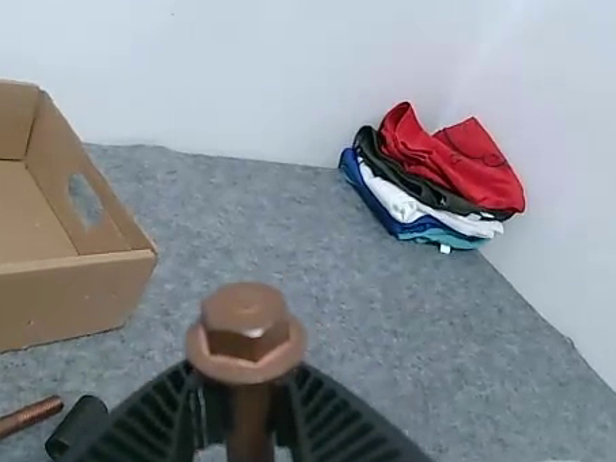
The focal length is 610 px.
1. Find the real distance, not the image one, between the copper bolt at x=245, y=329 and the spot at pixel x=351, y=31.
58.5 cm
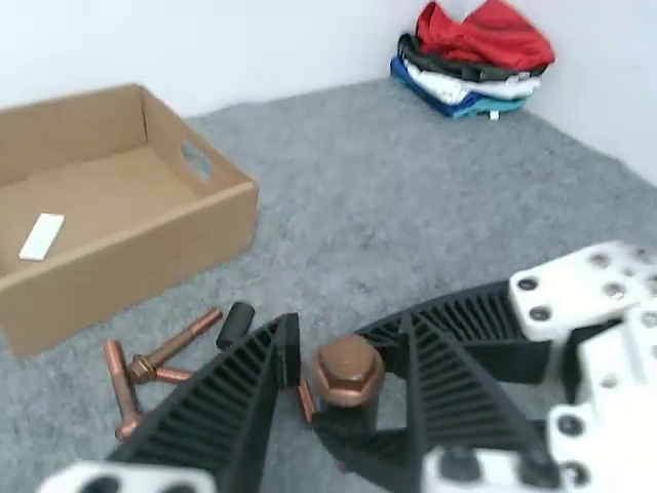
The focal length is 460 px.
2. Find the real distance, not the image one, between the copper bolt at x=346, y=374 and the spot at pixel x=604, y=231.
49.2 cm
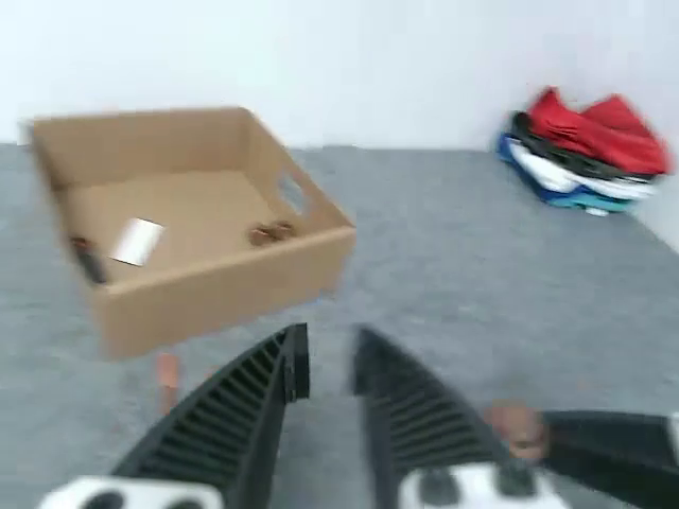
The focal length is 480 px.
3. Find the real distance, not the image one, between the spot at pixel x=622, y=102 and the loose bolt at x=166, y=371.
69.1 cm
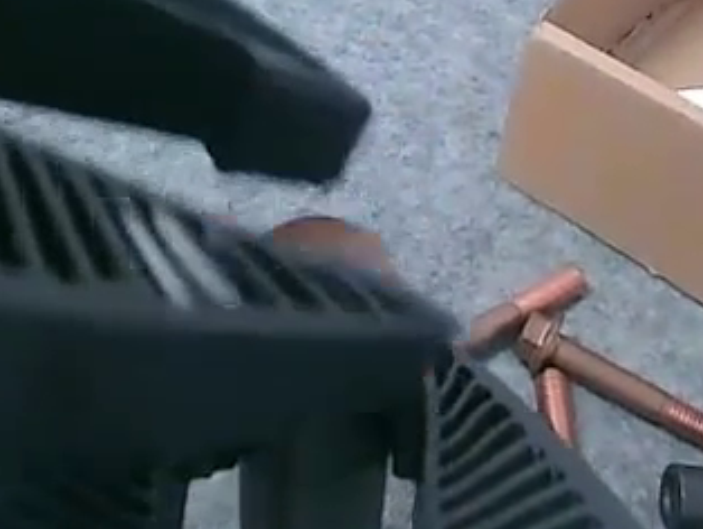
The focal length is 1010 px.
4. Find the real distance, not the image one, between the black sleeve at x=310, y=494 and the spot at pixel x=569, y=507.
4.0 cm
